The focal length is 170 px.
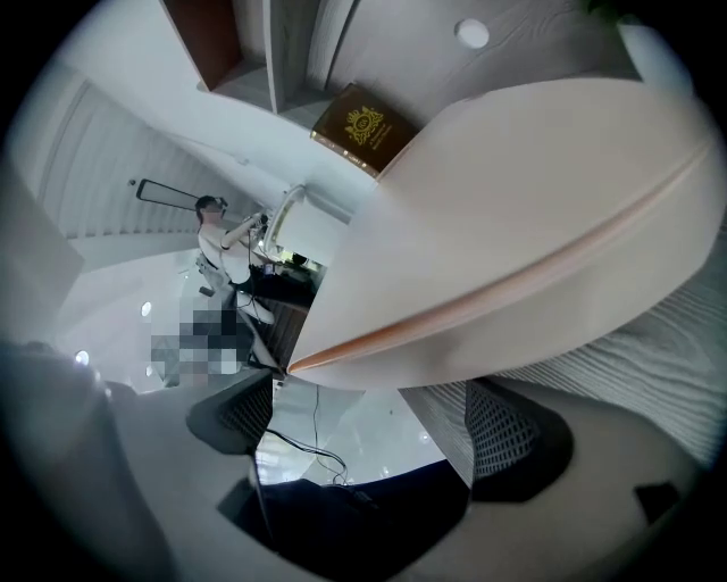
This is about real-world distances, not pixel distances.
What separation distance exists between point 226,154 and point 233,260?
3.044 feet

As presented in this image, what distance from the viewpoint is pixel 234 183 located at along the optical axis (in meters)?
2.306

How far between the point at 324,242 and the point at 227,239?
2.360 feet

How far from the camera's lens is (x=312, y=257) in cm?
103.3

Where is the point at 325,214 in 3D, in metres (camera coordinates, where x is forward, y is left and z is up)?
(1.005, 0.246, 0.475)

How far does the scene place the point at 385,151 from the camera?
31.1cm

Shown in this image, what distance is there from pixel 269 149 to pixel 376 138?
844 millimetres

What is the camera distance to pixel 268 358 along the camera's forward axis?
2777 mm

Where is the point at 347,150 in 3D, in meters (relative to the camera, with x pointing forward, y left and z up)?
(0.295, 0.037, 0.287)

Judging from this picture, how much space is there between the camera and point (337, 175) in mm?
784

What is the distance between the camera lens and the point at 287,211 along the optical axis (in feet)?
2.791

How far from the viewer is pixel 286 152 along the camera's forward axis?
28.19 inches

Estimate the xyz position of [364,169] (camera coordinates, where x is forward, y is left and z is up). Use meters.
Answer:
(0.334, 0.002, 0.266)

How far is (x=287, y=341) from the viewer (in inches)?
106.99

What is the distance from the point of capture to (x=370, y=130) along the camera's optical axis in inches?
11.20
